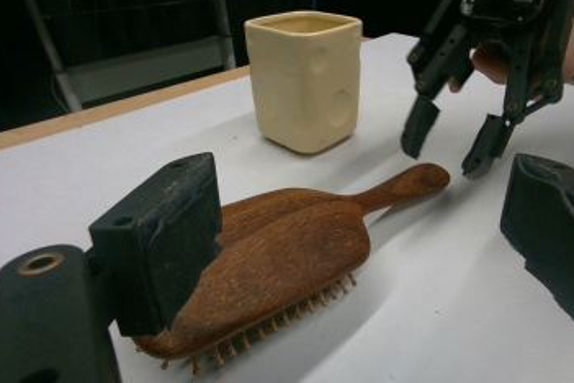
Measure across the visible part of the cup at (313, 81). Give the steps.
Physical size ~ 9.6 cm
Opposite edges: (252, 81), (358, 81)
Apparent size = 358 - 252 = 106 px
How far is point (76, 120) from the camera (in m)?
0.440
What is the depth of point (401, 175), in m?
0.265
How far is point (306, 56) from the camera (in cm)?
27.4
